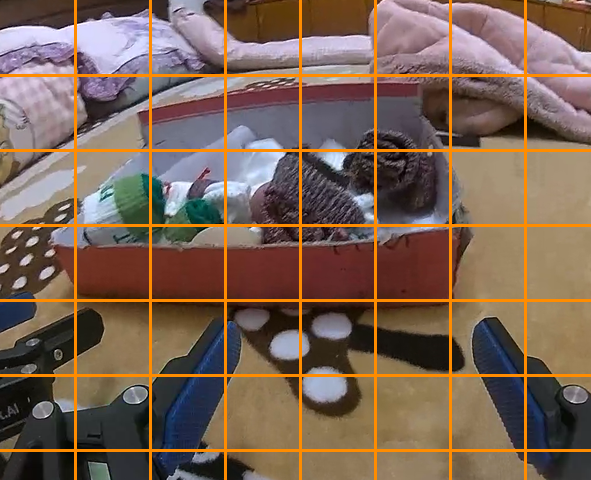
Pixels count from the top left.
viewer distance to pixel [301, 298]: 0.195 m
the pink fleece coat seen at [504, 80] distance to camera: 0.343 m
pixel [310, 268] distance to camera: 0.181 m
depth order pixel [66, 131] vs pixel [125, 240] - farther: pixel [66, 131]
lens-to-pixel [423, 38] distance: 0.407 m
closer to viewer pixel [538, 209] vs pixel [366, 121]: pixel [538, 209]
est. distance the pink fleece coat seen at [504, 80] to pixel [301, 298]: 0.359 m
